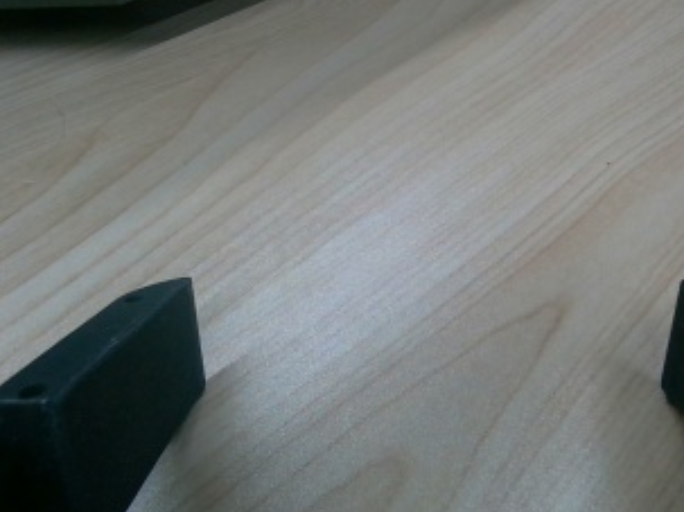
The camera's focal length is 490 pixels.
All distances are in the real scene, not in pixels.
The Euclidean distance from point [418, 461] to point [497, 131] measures 9.5 centimetres.
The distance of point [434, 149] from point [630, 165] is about 5.4 centimetres.
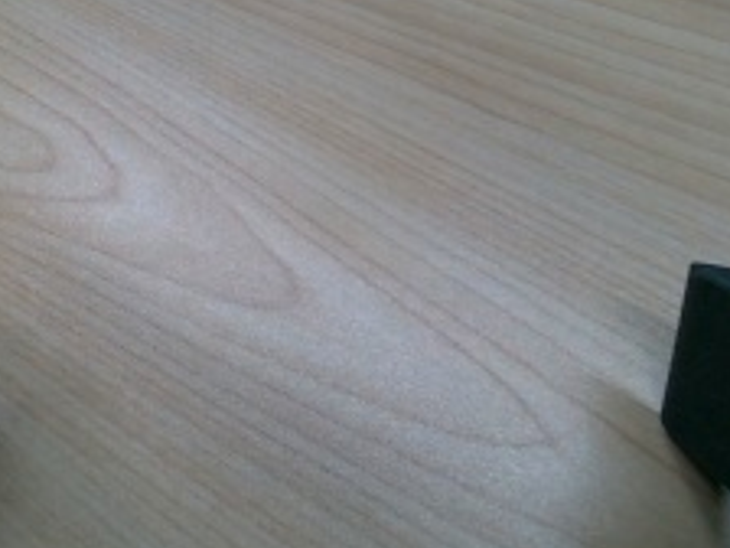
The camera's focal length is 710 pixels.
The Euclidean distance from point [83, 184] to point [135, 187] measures 0.8 centimetres.
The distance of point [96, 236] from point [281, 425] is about 4.1 centimetres.
